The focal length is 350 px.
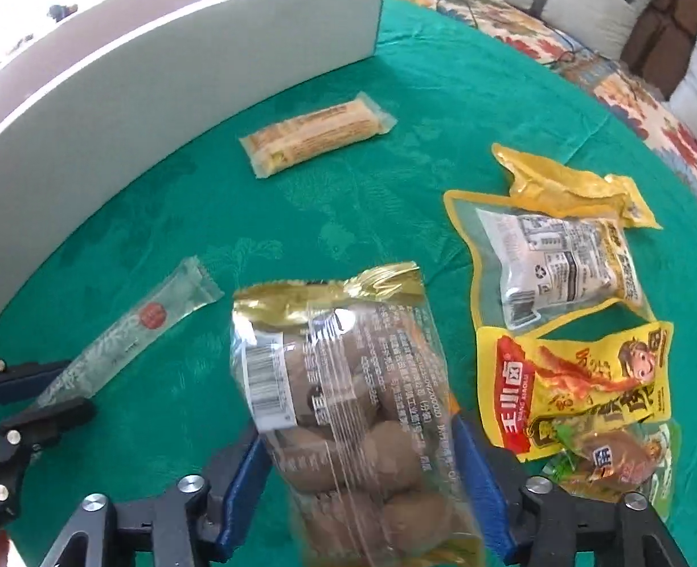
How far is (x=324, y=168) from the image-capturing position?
0.209 m

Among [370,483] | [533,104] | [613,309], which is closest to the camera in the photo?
[370,483]

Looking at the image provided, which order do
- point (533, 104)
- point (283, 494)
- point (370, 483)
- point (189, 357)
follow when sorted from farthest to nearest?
point (533, 104), point (189, 357), point (283, 494), point (370, 483)

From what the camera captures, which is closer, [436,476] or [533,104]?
[436,476]

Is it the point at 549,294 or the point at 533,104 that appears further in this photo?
the point at 533,104

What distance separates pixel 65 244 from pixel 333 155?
0.619 ft

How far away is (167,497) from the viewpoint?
0.206ft

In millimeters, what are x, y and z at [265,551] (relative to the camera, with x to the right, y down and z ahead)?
(-36, 108, 110)

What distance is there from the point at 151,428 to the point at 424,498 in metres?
0.121

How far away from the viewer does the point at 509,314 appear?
16.1 centimetres

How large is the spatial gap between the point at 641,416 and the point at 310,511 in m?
0.178

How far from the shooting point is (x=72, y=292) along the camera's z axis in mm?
161

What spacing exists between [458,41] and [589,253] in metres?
0.338

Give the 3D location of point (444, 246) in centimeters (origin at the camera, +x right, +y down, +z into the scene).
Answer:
(5.2, -2.1, 18.6)

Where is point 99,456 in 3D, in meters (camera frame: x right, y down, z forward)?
(-0.120, 0.077, 0.121)

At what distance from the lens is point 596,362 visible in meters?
0.142

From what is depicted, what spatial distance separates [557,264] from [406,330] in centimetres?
11.7

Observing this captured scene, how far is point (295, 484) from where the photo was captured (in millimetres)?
87

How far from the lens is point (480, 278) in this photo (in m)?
0.173

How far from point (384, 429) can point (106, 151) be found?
8.41 inches

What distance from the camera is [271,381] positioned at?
0.096 metres

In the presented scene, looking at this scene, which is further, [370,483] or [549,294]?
[549,294]

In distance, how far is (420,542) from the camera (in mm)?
81
